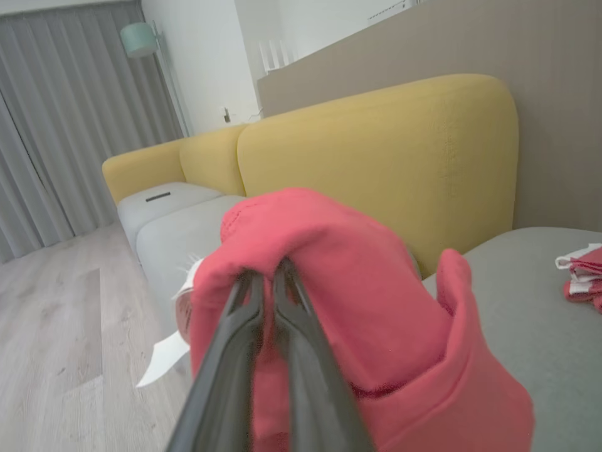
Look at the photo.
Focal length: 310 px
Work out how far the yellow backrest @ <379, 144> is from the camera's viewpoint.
Maybe 0.808 m.
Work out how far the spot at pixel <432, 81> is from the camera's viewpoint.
Maybe 0.753 m.
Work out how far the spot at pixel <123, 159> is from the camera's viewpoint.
Maybe 2.414 m.
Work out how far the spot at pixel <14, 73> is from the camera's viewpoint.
Maybe 2.463 m.
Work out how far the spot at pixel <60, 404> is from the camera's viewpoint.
Maybe 0.855 m.
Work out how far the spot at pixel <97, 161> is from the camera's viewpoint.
Maybe 2.950 m.
